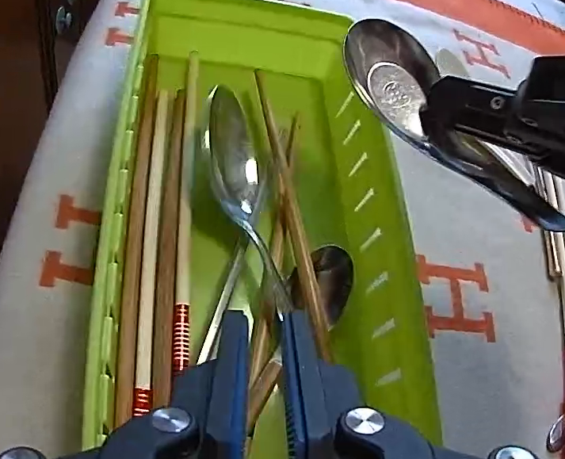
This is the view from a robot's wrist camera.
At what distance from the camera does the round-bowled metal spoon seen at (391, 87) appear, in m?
approx. 0.185 metres

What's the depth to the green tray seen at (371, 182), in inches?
approx. 8.6 inches

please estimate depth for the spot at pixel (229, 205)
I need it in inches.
approx. 8.3 inches

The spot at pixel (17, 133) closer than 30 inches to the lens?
yes

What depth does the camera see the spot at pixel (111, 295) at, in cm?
approx. 16.1 centimetres

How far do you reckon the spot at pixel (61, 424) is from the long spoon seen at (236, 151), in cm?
approx. 13.9 centimetres

